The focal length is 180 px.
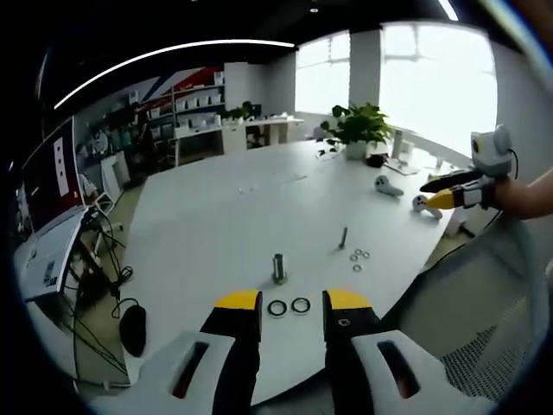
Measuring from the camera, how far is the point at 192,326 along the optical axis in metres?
0.237

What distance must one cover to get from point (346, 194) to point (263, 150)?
0.749 metres

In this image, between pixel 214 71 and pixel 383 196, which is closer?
pixel 383 196

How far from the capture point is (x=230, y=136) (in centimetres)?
267.1

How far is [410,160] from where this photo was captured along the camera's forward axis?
110.9 cm

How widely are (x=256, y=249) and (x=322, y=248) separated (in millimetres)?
152

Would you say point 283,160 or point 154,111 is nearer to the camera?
point 283,160

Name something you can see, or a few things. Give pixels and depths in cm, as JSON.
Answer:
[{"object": "bare stud", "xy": [278, 268], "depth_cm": 31.4}]

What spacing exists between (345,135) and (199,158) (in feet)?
11.771

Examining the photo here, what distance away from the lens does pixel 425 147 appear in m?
1.861

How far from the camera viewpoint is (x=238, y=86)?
4294 millimetres

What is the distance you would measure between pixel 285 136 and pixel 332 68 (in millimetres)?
1769

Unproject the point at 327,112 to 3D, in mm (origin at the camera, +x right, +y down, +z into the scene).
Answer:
(752, -2016, 3325)

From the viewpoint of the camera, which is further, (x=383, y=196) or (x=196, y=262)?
(x=383, y=196)

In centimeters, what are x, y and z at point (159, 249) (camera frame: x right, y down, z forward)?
(-34.5, 10.1, 38.5)

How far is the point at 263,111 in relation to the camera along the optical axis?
16.761 ft

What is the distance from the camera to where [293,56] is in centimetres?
340.0

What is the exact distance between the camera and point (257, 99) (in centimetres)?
476.1
